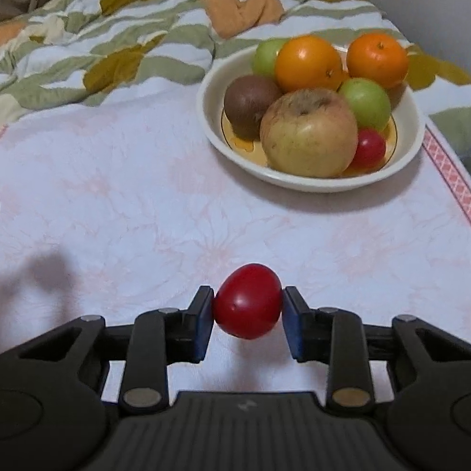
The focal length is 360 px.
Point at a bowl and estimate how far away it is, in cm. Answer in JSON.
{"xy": [403, 135], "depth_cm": 29.4}
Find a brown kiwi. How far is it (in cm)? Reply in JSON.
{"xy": [250, 94], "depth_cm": 28.4}
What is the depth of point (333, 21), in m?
0.790
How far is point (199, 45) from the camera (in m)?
0.711
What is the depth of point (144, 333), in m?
0.086
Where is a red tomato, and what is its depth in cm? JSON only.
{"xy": [247, 303], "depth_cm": 13.4}
